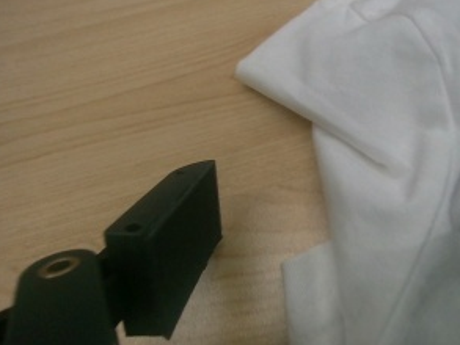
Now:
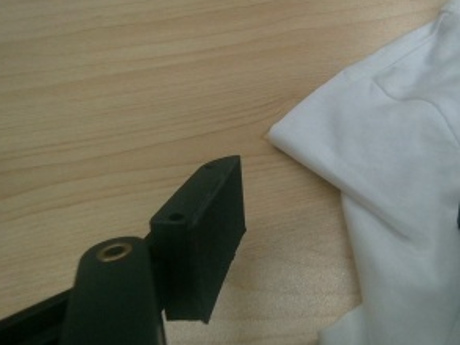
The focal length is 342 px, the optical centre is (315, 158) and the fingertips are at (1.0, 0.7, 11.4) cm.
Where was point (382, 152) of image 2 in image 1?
[351, 74]
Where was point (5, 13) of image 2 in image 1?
out of view
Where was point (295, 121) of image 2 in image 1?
[264, 55]
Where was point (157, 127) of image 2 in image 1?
[125, 76]
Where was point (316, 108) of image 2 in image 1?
[286, 40]
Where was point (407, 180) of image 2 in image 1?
[381, 105]
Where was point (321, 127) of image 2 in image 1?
[290, 59]
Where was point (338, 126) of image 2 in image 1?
[307, 54]
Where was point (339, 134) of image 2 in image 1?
[307, 61]
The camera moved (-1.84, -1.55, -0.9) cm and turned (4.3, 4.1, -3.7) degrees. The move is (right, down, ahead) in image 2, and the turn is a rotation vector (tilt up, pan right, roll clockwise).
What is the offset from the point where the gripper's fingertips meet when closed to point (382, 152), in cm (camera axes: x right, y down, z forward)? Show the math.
Same point in image 1: (351, 74)
Lens distortion: small
Corrected for the turn = (351, 74) rotated by (-4.3, -4.1, 3.7) degrees = (330, 103)
Disparity in x = 330 − 382 = -52 px
Pixels from centre = 330 − 315 = 15 px
Depth = (focal length × move right − pixels from centre × move ahead) / disparity = (342 × (-1.84) − 15 × (-0.9)) / (-52) = (-629.28 − (-13.5)) / (-52) = -615.78 / (-52) = 11.8 cm
Right of the camera = (x − centre x) × depth / focal length = (382 − 315) × 11.8 / 342 = 2.3 cm
Down from the camera = (y − centre y) × depth / focal length = (152 − 158) × 11.8 / 342 = -0.2 cm
From the fingertips = (right, down, depth) − fingertips = (2.3, -0.2, 11.8) − (1.0, 0.7, 11.4) = (1.3, -0.9, 0.4) cm
Between the fingers? maybe
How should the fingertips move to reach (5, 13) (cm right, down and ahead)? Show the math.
Same point in image 1: out of view, so can't triangulate
Estimated depth ≈ 17.6 cm
Right of the camera ≈ -16.1 cm
Down from the camera ≈ -7.6 cm
From the fingertips = (right, down, depth) − fingertips = (-16.1, -7.6, 17.6) − (1.0, 0.7, 11.4) = (-17.1, -8.3, 6.2) cm
Between the fingers? no
